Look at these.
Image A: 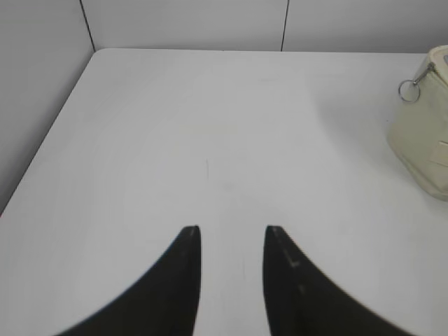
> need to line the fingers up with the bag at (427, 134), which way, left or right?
Right.
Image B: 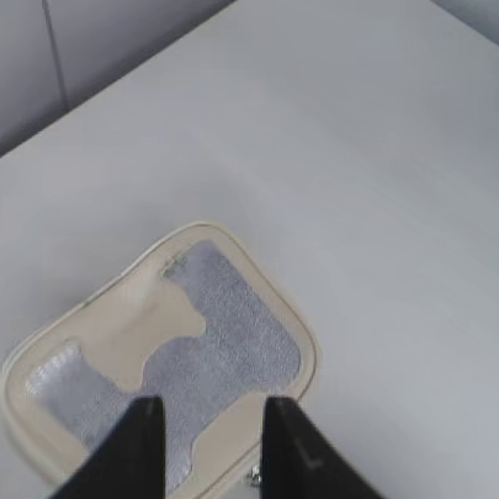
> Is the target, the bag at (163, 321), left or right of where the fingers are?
Left.
